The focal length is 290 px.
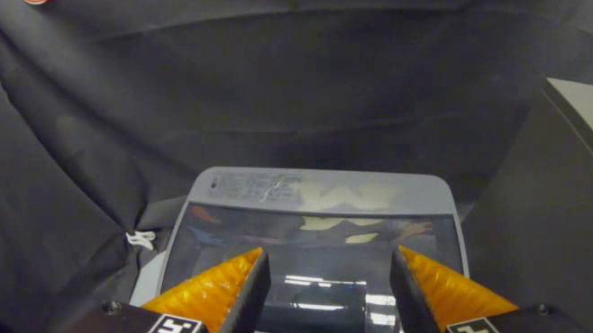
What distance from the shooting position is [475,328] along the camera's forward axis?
63 mm

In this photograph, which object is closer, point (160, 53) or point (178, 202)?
point (160, 53)

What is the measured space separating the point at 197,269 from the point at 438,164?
0.735m

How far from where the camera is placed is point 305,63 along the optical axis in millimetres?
530

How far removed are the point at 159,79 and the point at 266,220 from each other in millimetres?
451

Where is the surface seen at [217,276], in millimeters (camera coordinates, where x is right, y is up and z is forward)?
(-38, -60, 124)

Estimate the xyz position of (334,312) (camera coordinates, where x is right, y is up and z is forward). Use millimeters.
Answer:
(32, -173, 260)

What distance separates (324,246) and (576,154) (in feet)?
0.891

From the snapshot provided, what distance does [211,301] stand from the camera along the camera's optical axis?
0.103 metres

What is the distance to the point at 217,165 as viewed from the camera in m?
0.813

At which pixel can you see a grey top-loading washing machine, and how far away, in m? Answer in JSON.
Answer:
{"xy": [322, 195], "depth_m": 0.345}

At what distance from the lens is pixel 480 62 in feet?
1.634

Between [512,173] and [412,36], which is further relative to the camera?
[412,36]

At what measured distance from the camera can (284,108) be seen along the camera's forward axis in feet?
2.073

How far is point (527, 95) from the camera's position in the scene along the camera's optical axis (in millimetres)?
557

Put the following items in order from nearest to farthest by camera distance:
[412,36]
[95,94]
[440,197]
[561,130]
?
[561,130] → [440,197] → [412,36] → [95,94]

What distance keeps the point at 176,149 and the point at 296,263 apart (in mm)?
592

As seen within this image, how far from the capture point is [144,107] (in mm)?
630
